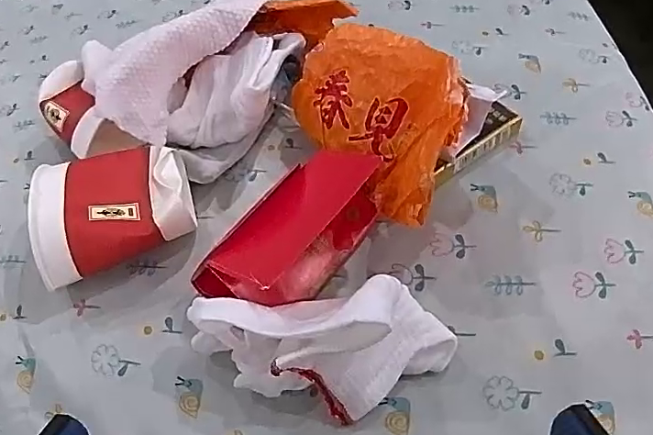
(1) Cutting the print down the middle and keeping only the left piece, would you still have most of the red-and-white paper cup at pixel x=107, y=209?
Solution: yes
(2) A hand reaching in from which edge of the photo is less likely to knock the red-and-white paper cup, right or left?
Solution: right
